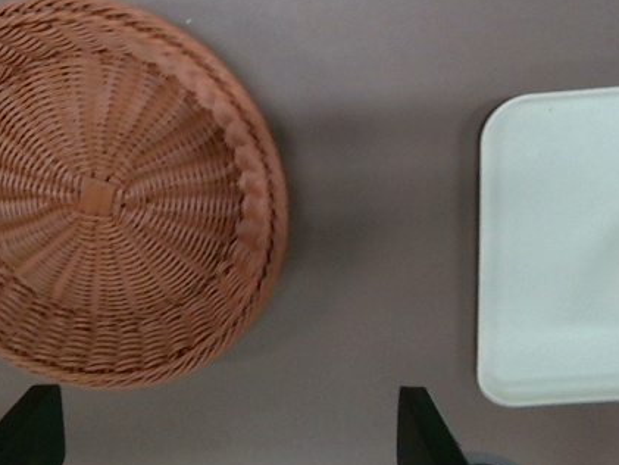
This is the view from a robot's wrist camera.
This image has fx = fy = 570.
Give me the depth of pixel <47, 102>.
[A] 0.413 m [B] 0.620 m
A
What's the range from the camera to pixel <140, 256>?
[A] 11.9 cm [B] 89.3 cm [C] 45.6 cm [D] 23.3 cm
C
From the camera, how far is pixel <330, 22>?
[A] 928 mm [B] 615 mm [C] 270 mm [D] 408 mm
D
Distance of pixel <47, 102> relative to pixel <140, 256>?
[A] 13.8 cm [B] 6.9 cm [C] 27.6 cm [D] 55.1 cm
A
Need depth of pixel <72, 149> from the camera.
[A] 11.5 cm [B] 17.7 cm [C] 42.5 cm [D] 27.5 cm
C
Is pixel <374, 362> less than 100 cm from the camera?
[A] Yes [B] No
A
